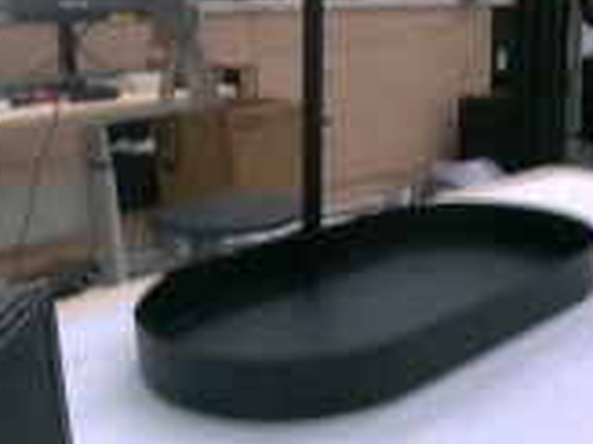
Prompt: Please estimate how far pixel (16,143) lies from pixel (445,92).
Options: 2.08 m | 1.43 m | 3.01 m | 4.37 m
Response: 2.08 m

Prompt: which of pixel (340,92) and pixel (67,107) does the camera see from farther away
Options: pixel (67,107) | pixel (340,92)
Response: pixel (340,92)

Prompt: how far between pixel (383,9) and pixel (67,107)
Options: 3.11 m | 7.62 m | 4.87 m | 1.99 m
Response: 1.99 m

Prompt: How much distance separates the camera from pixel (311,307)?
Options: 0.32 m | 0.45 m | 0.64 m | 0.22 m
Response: 0.45 m

